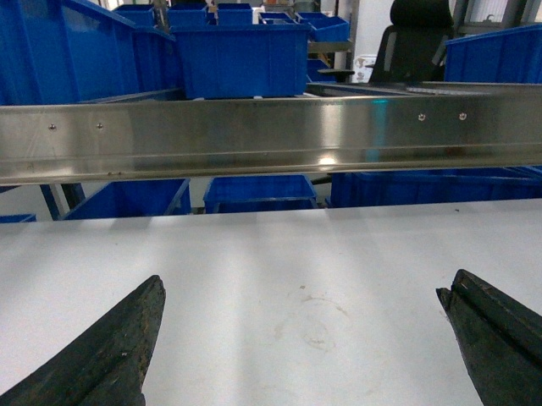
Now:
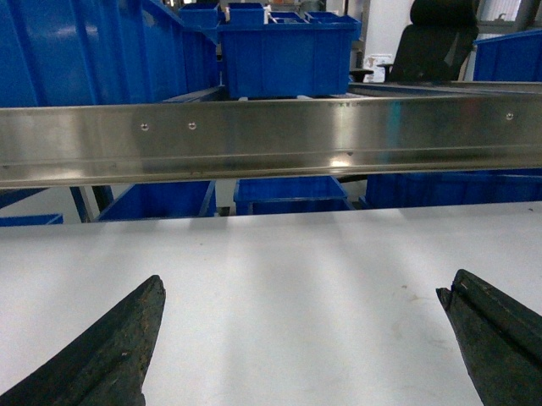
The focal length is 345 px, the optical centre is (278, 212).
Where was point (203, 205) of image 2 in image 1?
[170, 206]
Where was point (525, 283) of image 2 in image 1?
[422, 283]
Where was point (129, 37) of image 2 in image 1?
[46, 37]
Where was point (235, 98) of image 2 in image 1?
[191, 98]
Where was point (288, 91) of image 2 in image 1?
[245, 91]
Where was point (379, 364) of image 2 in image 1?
[244, 359]
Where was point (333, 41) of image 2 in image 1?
[287, 42]
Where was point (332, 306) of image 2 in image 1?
[220, 303]
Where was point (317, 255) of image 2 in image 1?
[224, 253]
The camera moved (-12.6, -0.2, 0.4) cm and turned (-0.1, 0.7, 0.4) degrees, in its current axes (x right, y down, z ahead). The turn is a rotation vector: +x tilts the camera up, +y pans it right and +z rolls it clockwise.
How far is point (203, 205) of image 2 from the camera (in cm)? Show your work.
In image 1: (170, 206)
Lens distortion: small
Without the rotation = (170, 206) rotated by (0.1, -0.7, -0.4) degrees = (165, 206)
Parallax in x = 165 − 203 = -38 px
Pixels from centre = 165 − 278 = -113 px
Depth = (focal length × move right − pixels from centre × move ahead) / parallax = (345 × (-12.6) − (-113) × 0.4) / (-38) = (-4347 − (-45.2)) / (-38) = -4301.8 / (-38) = 113.2 cm
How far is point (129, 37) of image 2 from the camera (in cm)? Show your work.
In image 1: (46, 37)
Lens distortion: small
Without the rotation = (46, 37) rotated by (0.1, -0.7, -0.4) degrees = (38, 36)
Parallax in x = 38 − 129 = -91 px
Pixels from centre = 38 − 278 = -240 px
Depth = (focal length × move right − pixels from centre × move ahead) / parallax = (345 × (-12.6) − (-240) × 0.4) / (-91) = (-4347 − (-96)) / (-91) = -4251 / (-91) = 46.7 cm
